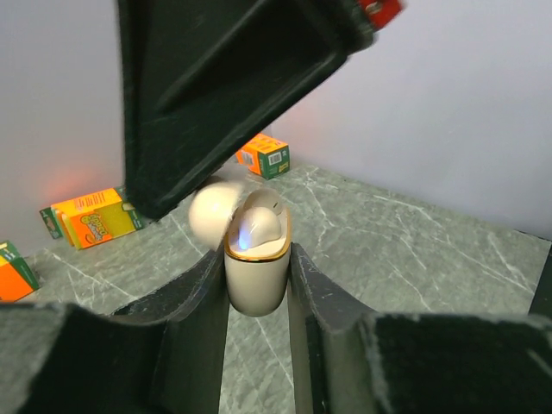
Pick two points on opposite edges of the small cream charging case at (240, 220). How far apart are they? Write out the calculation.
Real size ≈ 5.0 cm
Opposite edges: (218, 177), (282, 299)
Size in pixels = √((282 - 218)² + (299 - 177)²) = 138 px
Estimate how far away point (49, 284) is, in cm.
54.8
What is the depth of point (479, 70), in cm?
55.9
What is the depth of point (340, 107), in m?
0.776
